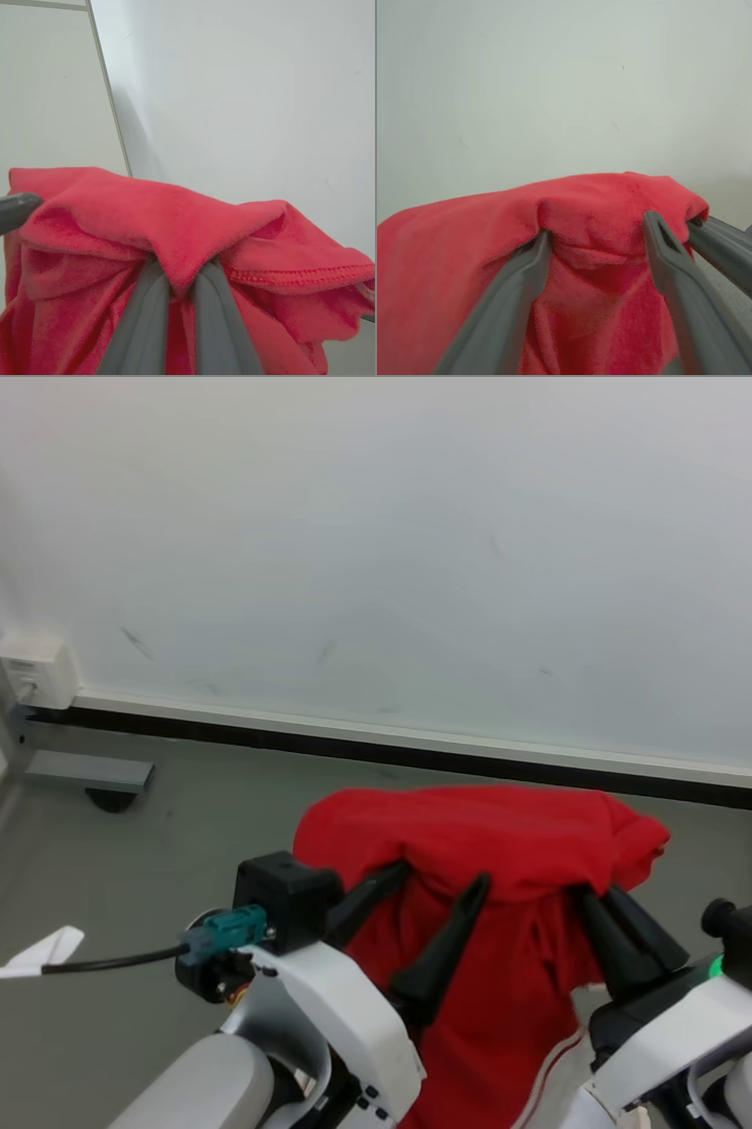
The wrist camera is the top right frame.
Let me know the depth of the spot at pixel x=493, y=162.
about 70.2cm

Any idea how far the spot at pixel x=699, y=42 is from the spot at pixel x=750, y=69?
about 28.5cm

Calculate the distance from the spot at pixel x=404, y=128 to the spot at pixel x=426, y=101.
about 7.9cm

